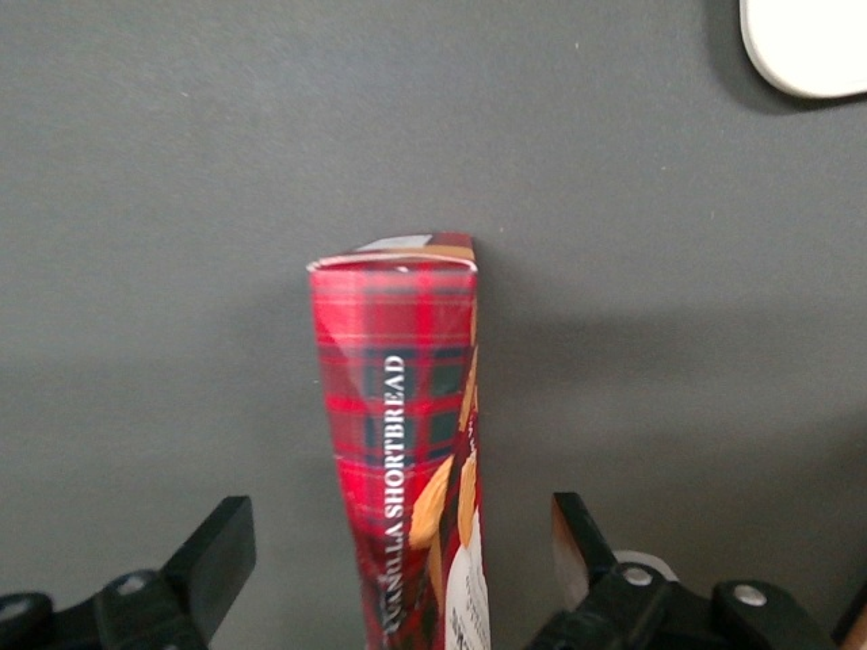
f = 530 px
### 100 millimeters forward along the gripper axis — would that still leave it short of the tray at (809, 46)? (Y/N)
N

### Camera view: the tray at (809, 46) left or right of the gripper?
Pretty sure it's right.

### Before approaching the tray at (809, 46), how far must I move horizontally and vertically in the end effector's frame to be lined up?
It's 157 millimeters to the right and 154 millimeters up in the gripper's frame.

